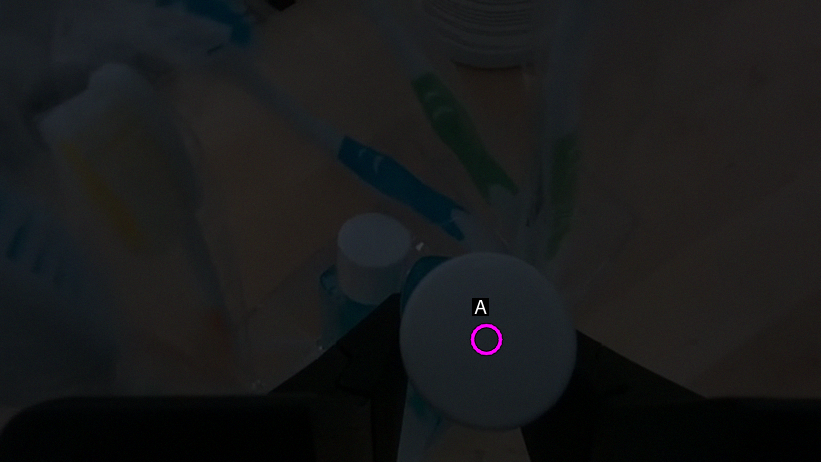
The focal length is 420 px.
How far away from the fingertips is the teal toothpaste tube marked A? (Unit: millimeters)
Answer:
43 mm.
